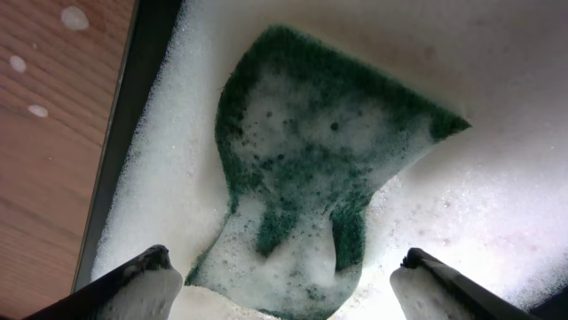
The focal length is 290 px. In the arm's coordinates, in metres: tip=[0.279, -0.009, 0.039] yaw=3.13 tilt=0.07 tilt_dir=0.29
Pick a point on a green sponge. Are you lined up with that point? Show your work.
Green sponge: at (310, 152)
Spot straight below the gripper: (288, 209)
Offset right in the image ≈ 0.008 m
Offset up in the image ≈ 0.027 m
Image right, in the arm's axes = (cos(yaw), sin(yaw)) = (cos(3.13), sin(3.13)) = (-1.000, 0.012)
Image up, in the arm's axes = (-sin(yaw), cos(yaw)) = (-0.012, -1.000)
Move = offset right × image right + offset up × image up = 0.008 × (-1.000, 0.012) + 0.027 × (-0.012, -1.000) = (-0.008, -0.027) m
Goal = tip + move = (0.279, -0.009) + (-0.008, -0.027) = (0.271, -0.036) m
Length of the move = √((-0.008)² + (-0.027)²) = 0.028 m
Lined up (within 0.02 m)? 0.028 ≥ 0.02, so no
